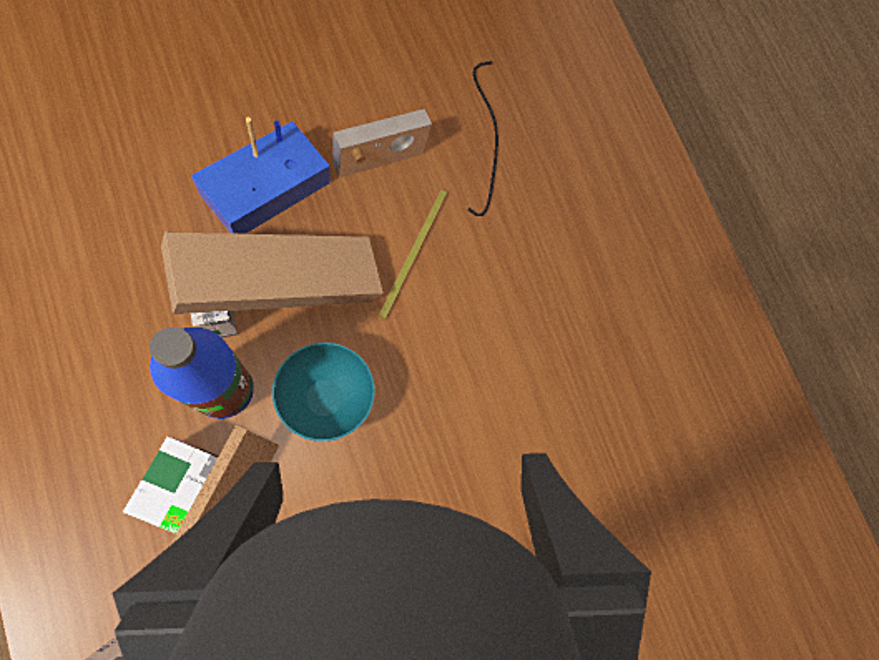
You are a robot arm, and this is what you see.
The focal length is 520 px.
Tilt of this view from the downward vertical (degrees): 19°
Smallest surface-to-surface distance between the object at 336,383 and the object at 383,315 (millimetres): 75 mm
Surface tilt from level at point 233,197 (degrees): 0°
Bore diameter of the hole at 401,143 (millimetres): 33 mm
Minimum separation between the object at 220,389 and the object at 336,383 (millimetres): 26 mm
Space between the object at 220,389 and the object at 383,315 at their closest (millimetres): 166 mm
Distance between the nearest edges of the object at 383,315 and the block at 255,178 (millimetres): 133 mm
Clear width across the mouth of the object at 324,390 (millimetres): 103 mm
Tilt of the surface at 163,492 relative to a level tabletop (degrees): 0°
